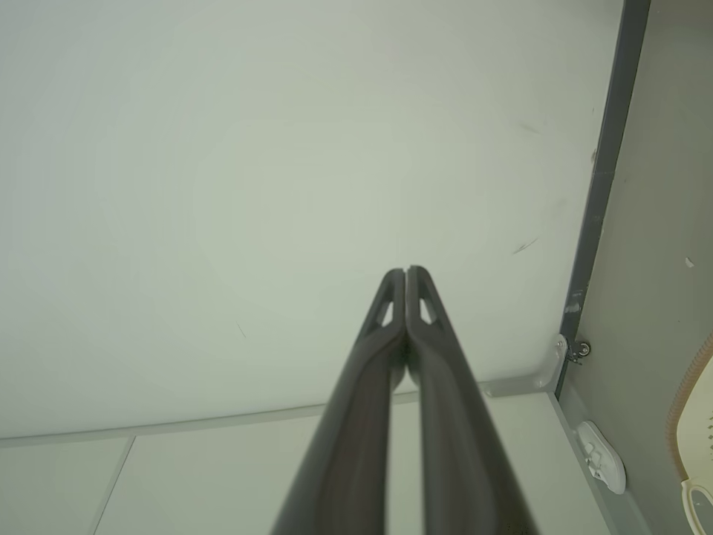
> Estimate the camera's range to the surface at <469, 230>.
755 millimeters
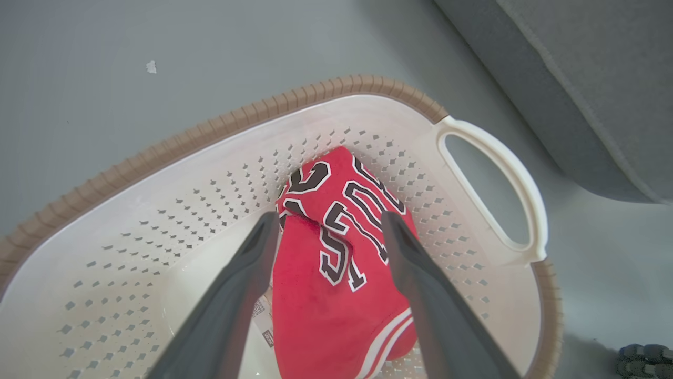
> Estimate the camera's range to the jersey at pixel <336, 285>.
176 millimeters
